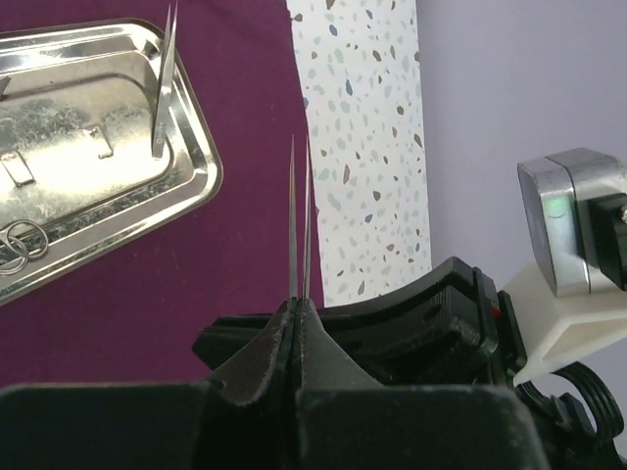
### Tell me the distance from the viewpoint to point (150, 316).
Estimated at 34.8 centimetres.

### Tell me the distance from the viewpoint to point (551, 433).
Estimated at 14.4 centimetres.

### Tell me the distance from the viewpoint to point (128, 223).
Estimated at 32.9 centimetres.

